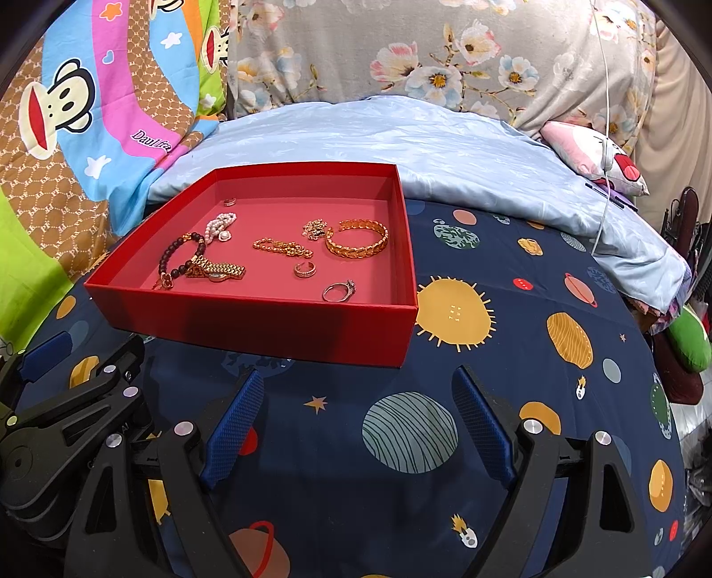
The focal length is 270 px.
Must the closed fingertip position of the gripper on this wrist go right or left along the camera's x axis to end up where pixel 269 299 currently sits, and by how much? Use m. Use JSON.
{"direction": "left", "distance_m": 0.043}

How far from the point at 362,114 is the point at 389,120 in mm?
154

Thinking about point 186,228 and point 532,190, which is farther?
point 532,190

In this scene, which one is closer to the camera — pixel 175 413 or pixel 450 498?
pixel 450 498

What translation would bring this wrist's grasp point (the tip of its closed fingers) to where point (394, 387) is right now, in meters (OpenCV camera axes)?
(0.019, 0.013, 0.020)

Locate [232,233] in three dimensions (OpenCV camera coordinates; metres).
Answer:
(-0.133, -0.070, 0.268)

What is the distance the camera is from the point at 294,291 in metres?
0.21

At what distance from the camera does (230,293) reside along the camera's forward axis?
0.20 m

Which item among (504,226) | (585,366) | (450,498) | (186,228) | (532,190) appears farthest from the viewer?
(532,190)

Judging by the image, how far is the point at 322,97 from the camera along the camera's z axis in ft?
2.88

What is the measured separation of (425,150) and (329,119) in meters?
0.43

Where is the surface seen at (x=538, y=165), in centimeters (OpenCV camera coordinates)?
(47.0, -35.0, 54.1)

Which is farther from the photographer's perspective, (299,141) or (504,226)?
(299,141)

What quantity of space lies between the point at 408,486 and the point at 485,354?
99mm

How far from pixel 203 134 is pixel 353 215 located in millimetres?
546

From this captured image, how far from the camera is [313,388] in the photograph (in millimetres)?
146

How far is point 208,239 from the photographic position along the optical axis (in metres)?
0.25

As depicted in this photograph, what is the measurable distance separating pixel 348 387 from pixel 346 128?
618 mm

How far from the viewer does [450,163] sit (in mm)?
387

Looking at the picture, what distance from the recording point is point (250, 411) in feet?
0.31

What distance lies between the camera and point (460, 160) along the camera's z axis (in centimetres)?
41.5

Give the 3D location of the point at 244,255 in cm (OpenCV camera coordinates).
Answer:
(-10.5, -4.1, 24.0)

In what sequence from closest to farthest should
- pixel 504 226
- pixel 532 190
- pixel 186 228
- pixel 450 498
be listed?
pixel 450 498
pixel 186 228
pixel 504 226
pixel 532 190

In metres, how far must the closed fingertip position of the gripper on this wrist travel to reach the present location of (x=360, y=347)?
0.02

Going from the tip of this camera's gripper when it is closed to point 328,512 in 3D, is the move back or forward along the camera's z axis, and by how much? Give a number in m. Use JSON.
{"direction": "back", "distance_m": 0.030}

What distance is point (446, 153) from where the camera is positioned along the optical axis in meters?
0.45

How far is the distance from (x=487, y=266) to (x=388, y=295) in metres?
0.11
